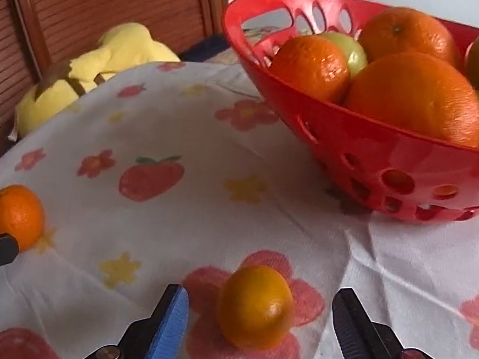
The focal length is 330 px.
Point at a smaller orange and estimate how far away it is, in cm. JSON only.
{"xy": [254, 306], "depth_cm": 11.8}
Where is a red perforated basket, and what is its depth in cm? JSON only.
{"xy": [417, 169], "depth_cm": 10.5}
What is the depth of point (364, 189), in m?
0.156
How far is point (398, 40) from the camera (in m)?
0.170
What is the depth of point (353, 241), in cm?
17.1
